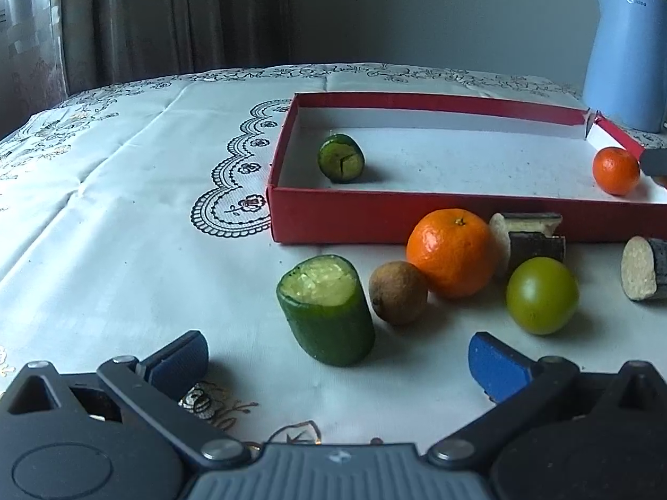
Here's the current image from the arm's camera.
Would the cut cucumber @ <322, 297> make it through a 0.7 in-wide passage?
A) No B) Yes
A) No
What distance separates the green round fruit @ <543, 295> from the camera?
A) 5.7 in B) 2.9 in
A) 5.7 in
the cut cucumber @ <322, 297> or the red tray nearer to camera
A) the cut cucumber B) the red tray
A) the cut cucumber
